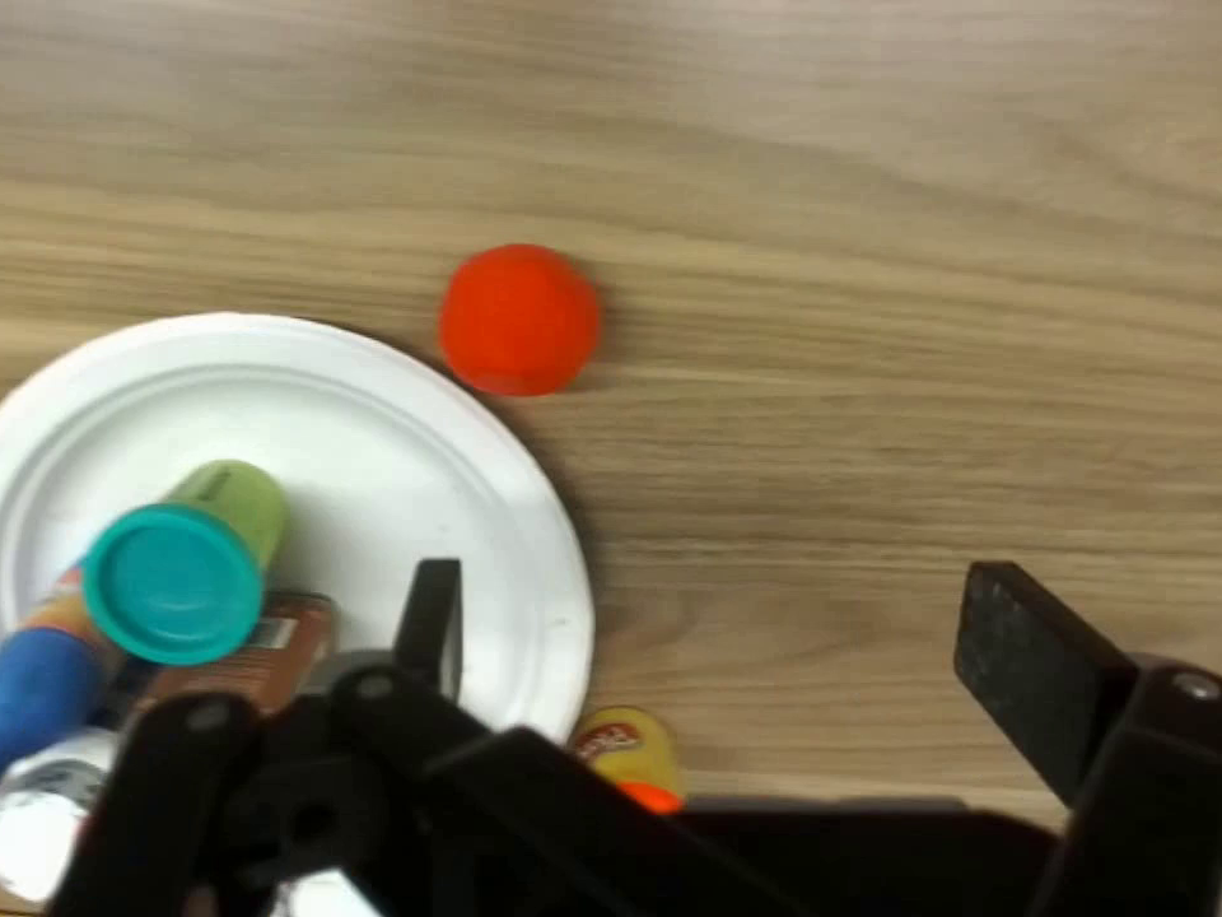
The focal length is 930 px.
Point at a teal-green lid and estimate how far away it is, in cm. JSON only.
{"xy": [169, 564], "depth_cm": 26.7}
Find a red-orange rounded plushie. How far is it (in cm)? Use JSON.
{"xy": [519, 320], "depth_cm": 24.6}
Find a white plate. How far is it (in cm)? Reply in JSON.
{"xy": [276, 392], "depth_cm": 29.9}
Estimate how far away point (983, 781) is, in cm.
35.0
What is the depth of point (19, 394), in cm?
28.4
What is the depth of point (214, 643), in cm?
27.4
